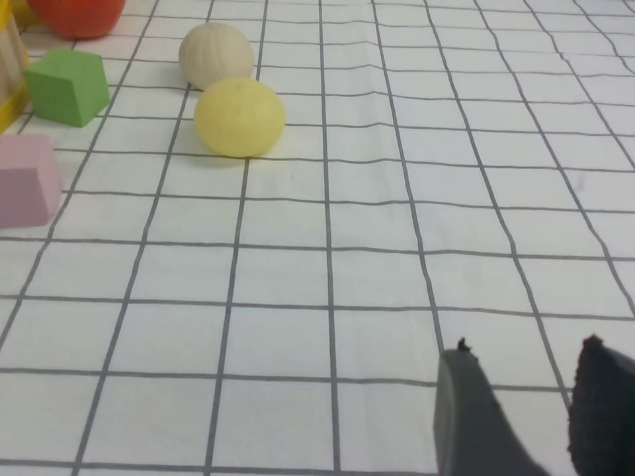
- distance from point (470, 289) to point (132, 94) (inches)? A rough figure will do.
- Roughly 11 inches.
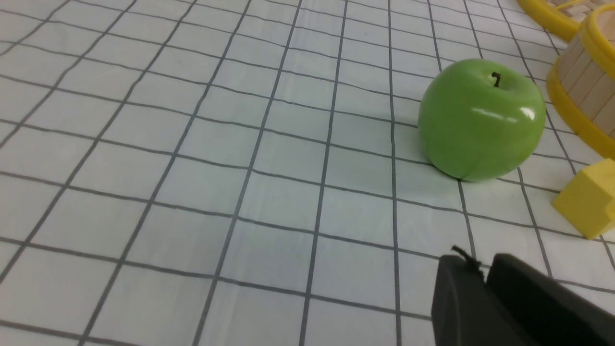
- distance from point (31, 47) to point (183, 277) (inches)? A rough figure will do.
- Roughly 9 inches.
